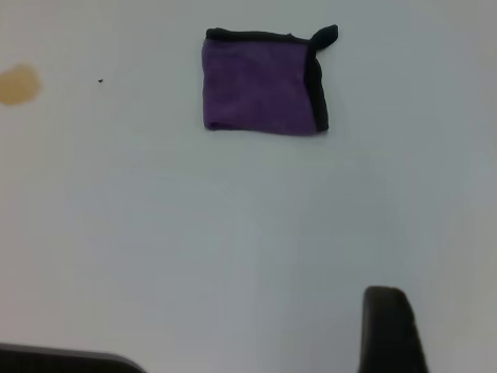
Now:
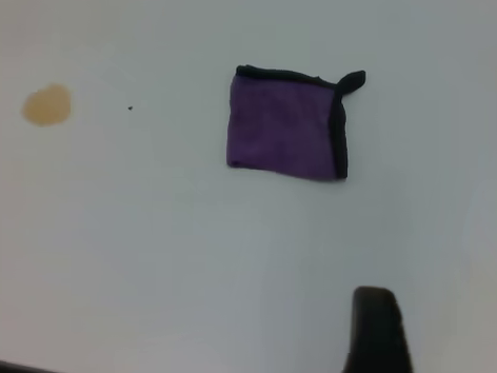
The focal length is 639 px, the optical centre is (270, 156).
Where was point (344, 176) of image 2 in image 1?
[325, 129]
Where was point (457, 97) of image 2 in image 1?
[432, 44]
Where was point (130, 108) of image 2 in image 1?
[100, 80]
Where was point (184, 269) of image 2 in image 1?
[169, 233]
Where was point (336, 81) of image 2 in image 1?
[309, 37]
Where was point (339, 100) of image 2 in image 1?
[313, 56]
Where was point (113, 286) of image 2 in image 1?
[97, 256]
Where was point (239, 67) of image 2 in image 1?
[209, 31]
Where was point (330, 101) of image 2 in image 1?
[304, 58]
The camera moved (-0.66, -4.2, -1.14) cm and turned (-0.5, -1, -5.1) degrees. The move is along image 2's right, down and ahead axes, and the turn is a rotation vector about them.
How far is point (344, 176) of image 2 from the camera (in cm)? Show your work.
Same point in image 1: (325, 129)
Lens distortion: small
Corrected for the turn = (325, 129) rotated by (0.5, 1, 5.1) degrees = (339, 129)
Parallax in y = 129 - 176 = -47 px
Pixels from centre = 129 - 156 = -27 px
Depth = (focal length * move down - pixels from centre * move ahead) / parallax = (639 * (-4.2) - (-27) * (-1.14)) / (-47) = (-2683.8 - 30.78) / (-47) = -2714.58 / (-47) = 57.8 cm
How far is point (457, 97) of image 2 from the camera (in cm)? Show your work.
Same point in image 1: (432, 44)
Lens distortion: small
Corrected for the turn = (432, 44) rotated by (0.5, 1, 5.1) degrees = (454, 53)
Parallax in y = 53 - 97 = -44 px
Pixels from centre = 53 - 156 = -103 px
Depth = (focal length * move down - pixels from centre * move ahead) / parallax = (639 * (-4.2) - (-103) * (-1.14)) / (-44) = (-2683.8 - 117.42) / (-44) = -2801.22 / (-44) = 63.7 cm
